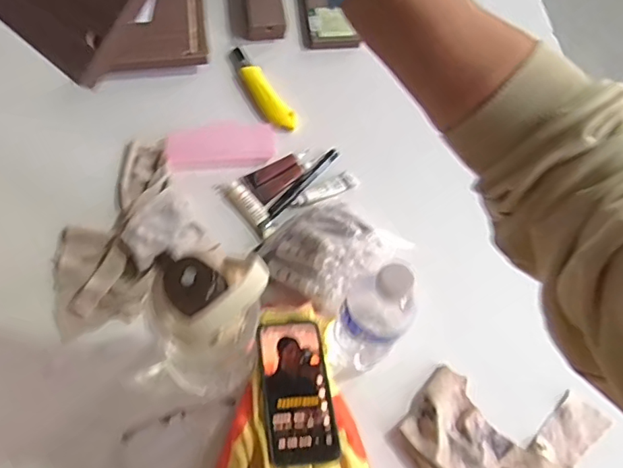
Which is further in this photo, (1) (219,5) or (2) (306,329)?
(1) (219,5)

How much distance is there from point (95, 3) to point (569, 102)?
30.4 cm

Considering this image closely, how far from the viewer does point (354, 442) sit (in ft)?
1.966

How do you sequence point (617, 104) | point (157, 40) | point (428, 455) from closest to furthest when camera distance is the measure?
1. point (617, 104)
2. point (428, 455)
3. point (157, 40)

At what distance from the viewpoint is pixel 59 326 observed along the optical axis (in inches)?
24.52

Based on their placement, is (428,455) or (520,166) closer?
(520,166)

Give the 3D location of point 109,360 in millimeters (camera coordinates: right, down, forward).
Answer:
(-247, 155, 617)

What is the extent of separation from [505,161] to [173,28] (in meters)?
0.654

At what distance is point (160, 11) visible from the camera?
33.08 inches

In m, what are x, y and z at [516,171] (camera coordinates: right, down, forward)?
(0.124, -0.038, 0.348)

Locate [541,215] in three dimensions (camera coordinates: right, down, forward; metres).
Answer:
(0.136, -0.012, 0.342)

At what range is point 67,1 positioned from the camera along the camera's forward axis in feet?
1.127

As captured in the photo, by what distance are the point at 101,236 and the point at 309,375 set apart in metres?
0.335

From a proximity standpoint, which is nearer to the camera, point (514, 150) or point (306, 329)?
point (514, 150)

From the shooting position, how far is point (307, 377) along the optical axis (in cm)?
61.6

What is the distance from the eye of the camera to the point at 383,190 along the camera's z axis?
0.957 metres

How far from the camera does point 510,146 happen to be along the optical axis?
34.5 centimetres

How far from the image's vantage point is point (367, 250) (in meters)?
0.659

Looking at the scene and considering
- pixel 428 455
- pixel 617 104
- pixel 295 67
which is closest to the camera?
pixel 617 104

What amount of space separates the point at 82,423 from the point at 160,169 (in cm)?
34.9

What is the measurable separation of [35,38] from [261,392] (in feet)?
1.392

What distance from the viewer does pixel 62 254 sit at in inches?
26.17

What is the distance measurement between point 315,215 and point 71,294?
329mm
